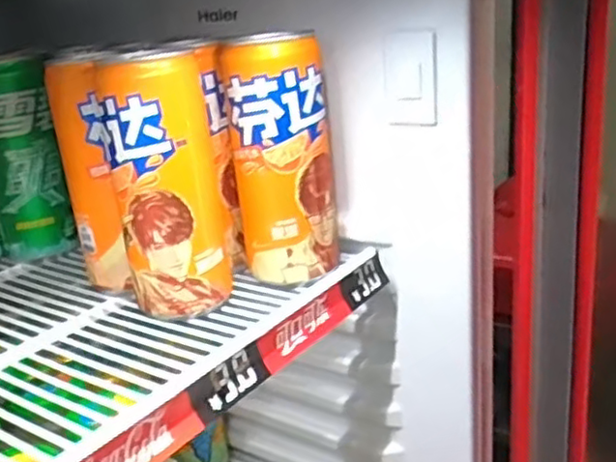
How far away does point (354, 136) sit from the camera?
0.422m

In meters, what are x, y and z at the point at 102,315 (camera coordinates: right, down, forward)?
(-0.123, 0.051, 0.395)

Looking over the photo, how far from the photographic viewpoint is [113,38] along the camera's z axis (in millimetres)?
482

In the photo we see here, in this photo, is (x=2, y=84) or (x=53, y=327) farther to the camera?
(x=2, y=84)

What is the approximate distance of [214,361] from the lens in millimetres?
314

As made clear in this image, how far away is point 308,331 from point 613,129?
4.025 feet

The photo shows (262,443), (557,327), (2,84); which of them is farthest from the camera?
(262,443)

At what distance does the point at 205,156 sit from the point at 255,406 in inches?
10.28

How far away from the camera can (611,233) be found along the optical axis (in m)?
1.491

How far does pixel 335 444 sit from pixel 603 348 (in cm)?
132.5

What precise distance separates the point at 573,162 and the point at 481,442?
20.3 centimetres

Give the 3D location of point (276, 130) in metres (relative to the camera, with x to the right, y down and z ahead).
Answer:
(-0.017, -0.055, 0.364)

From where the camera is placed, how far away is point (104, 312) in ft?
1.302

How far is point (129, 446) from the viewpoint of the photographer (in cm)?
26.9

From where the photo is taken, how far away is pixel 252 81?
0.357m

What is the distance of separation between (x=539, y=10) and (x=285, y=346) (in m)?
0.216

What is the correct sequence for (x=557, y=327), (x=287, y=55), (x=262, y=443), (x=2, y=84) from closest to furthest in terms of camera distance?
(x=287, y=55) < (x=557, y=327) < (x=2, y=84) < (x=262, y=443)

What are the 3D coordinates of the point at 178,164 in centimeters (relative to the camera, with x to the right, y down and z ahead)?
(-7.0, -3.6, 35.9)

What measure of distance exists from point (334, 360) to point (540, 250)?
166 millimetres

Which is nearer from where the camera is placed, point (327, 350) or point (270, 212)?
point (270, 212)

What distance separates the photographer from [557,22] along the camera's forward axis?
1.124 ft

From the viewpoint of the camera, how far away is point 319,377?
0.499 metres

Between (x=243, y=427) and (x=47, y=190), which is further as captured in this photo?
(x=243, y=427)
